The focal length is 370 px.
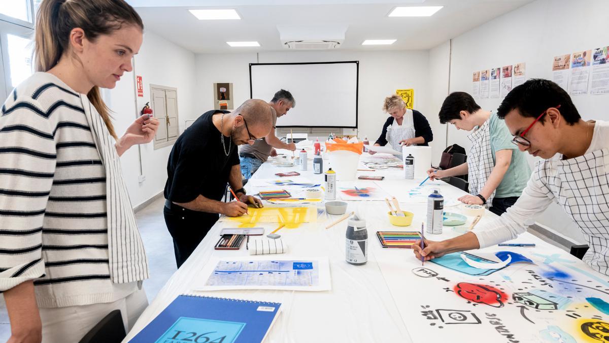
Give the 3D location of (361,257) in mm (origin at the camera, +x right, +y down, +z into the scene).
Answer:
(217, 329, 1413)

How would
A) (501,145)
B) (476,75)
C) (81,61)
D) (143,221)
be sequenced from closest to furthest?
(81,61) → (501,145) → (143,221) → (476,75)

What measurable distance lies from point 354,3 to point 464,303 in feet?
13.3

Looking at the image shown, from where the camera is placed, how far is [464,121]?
8.72ft

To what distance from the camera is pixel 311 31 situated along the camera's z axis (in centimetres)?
569

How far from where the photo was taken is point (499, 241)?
1519mm

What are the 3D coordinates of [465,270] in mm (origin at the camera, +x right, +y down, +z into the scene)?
(598, 366, 1368)

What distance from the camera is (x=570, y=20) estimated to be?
3.71m

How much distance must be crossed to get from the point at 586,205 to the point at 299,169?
256 centimetres

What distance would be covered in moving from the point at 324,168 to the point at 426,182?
3.64 ft

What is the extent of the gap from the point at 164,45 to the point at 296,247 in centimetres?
580

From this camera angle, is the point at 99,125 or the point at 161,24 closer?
the point at 99,125

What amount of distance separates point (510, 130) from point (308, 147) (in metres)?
4.13

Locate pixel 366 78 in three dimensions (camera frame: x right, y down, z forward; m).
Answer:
(1.34, -2.03, 8.02)

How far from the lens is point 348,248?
1.43 meters

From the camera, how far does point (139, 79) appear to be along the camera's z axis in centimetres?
530

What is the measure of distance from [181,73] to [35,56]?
673cm

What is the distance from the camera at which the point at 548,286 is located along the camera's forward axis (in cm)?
125

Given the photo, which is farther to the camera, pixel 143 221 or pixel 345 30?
pixel 345 30

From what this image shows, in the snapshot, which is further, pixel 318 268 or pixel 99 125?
pixel 318 268

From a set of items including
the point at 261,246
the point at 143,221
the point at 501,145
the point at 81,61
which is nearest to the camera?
the point at 81,61

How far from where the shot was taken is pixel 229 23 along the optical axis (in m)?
5.30

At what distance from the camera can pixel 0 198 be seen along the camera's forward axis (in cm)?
78
